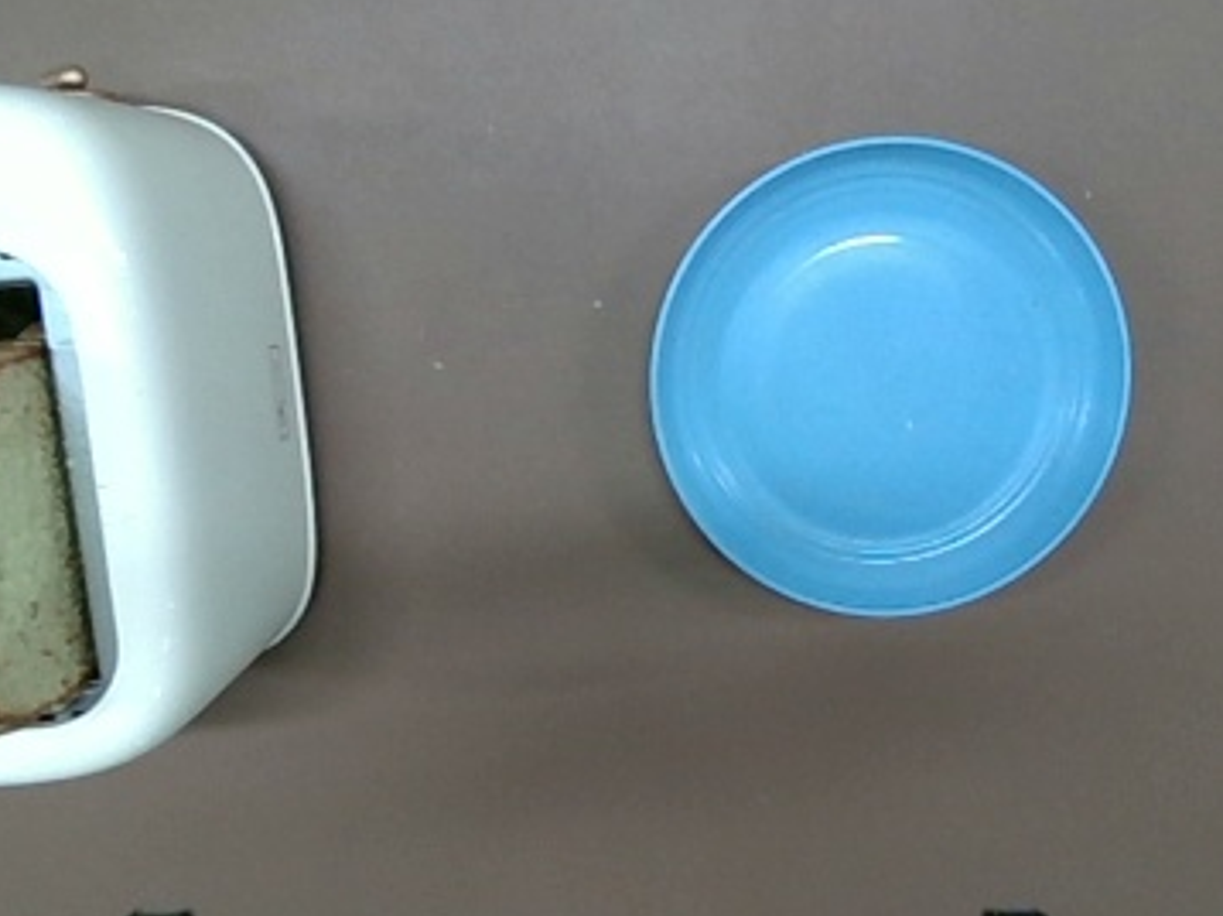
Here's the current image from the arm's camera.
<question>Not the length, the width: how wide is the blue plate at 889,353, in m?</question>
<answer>0.20 metres</answer>
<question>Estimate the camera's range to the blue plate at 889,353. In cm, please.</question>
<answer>56 centimetres</answer>
